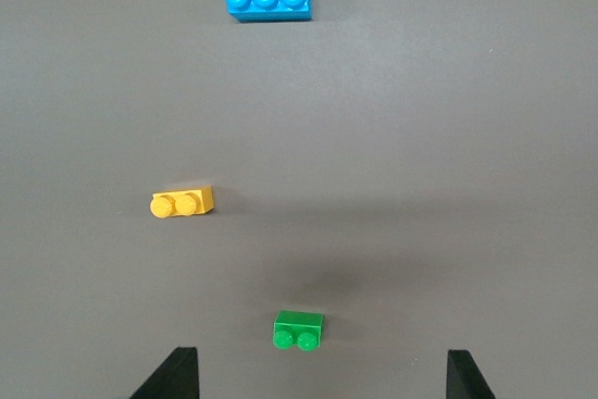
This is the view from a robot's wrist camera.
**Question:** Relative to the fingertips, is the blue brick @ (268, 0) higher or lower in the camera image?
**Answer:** higher

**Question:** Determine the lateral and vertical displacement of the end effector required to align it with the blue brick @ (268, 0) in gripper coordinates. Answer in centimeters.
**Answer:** 8.5 to the left, 25.9 up

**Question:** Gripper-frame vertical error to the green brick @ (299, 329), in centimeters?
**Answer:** 14.5 down

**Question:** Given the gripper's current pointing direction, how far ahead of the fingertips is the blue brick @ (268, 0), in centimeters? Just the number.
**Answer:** 33.4

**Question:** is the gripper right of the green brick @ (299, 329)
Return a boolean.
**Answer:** true

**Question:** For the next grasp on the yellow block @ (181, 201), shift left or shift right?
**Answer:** left

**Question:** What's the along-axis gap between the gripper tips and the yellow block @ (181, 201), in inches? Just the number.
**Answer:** 14.0

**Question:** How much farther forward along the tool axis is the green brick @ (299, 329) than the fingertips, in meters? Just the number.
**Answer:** 0.384

